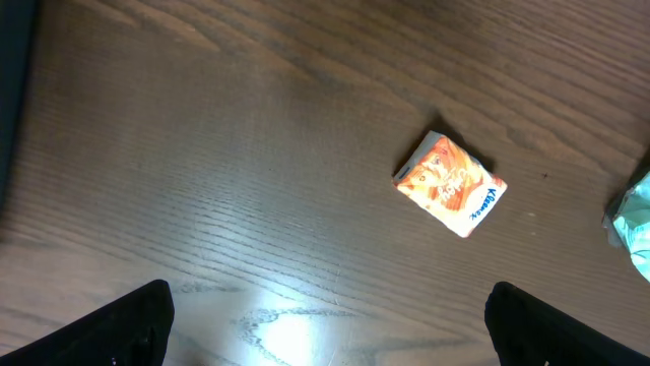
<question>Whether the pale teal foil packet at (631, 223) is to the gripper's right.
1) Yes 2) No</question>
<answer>1</answer>
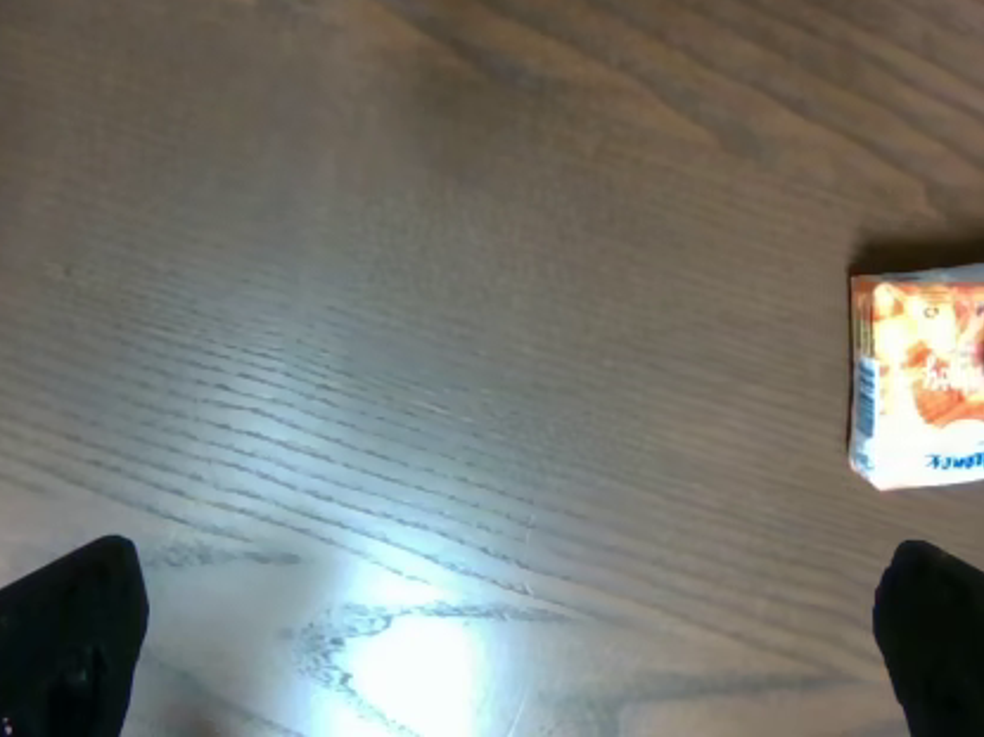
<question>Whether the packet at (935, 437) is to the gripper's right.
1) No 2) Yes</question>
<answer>2</answer>
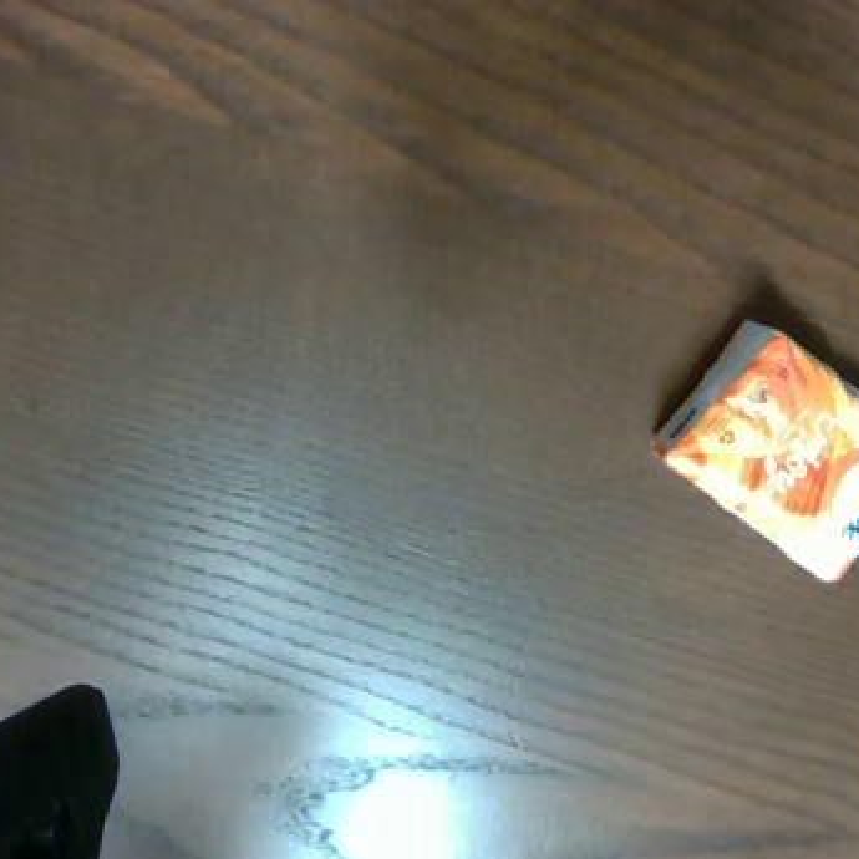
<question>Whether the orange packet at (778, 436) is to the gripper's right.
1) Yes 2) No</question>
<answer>1</answer>
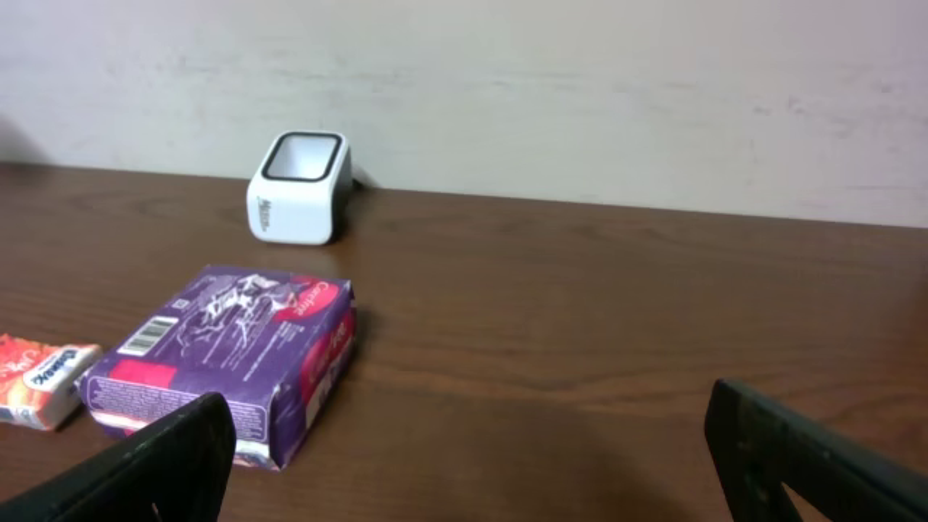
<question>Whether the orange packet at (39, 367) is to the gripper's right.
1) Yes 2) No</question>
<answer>2</answer>
